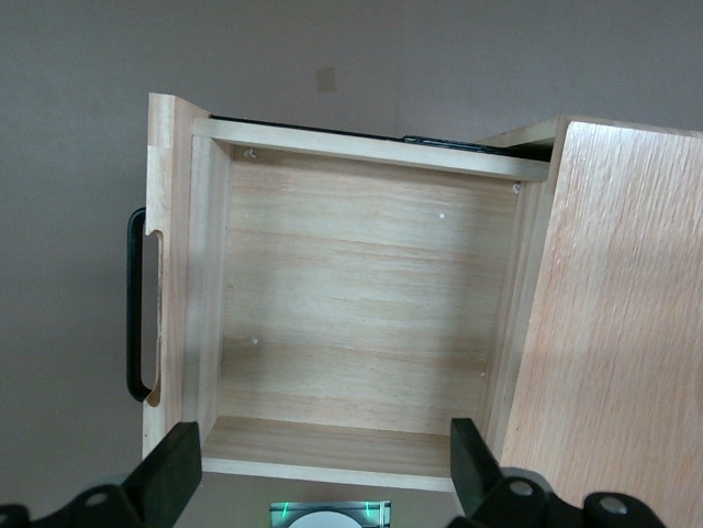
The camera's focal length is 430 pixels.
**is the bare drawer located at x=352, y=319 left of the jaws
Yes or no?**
No

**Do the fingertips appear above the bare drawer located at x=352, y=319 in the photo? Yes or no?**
No.

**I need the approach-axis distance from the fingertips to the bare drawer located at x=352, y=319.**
Looking down the gripper's axis, the fingertips are behind the bare drawer located at x=352, y=319 by 24.0 cm.

